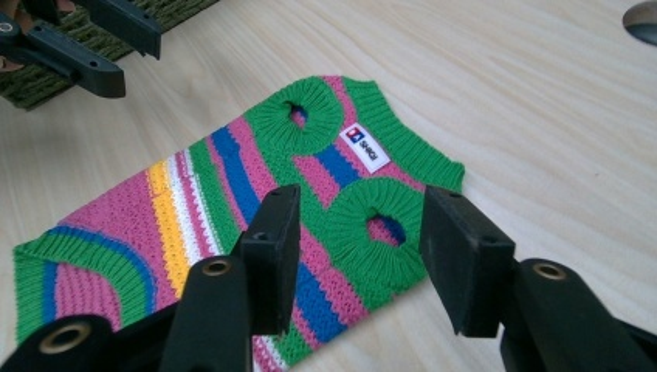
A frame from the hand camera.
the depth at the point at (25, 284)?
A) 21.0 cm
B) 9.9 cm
A)
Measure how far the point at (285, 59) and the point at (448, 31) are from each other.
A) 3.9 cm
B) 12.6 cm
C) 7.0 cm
B)
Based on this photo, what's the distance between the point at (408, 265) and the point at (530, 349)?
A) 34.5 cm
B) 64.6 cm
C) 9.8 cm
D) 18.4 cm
C)
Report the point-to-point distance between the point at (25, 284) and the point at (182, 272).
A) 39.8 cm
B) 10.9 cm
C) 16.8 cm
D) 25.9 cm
B)
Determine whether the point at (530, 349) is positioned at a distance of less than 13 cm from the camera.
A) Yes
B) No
A)
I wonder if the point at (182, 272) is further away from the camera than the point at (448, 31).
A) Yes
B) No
B)
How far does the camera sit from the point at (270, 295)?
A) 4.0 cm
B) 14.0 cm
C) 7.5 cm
C)
